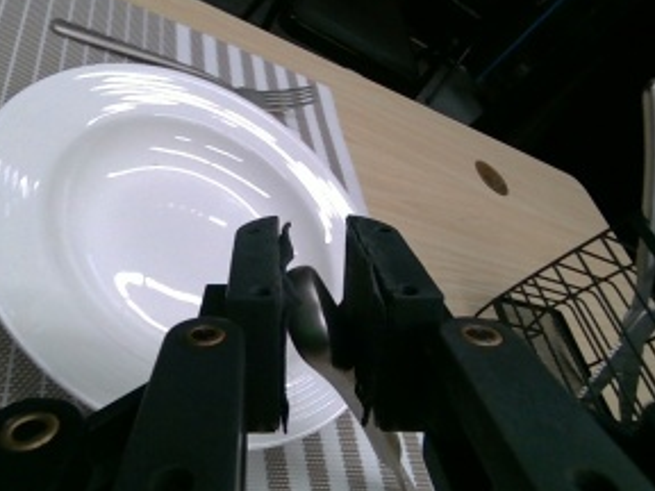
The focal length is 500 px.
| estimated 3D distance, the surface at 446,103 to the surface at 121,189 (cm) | 233.4 |
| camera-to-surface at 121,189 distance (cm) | 24.9 |
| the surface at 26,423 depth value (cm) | 5.4 |
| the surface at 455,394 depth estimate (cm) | 6.7 |
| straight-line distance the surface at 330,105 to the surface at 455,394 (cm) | 40.5 |
